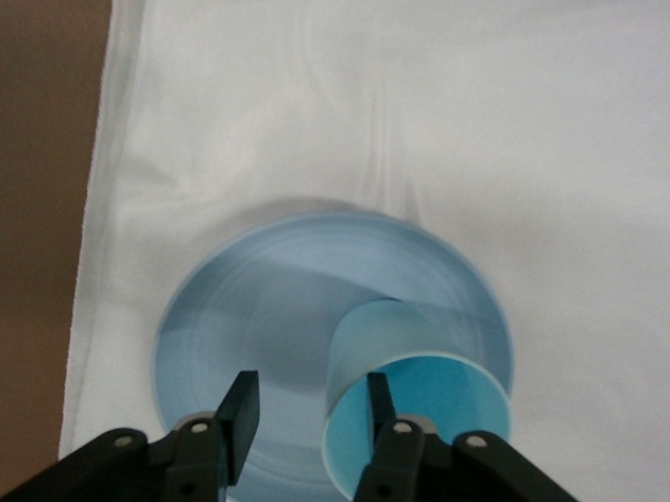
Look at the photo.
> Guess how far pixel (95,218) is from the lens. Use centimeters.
21.6cm
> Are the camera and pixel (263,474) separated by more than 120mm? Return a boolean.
true
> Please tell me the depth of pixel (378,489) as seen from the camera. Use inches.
3.3in
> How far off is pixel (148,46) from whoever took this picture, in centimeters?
19.4cm
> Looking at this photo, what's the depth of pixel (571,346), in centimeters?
25.2cm
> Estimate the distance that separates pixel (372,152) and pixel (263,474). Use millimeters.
205mm
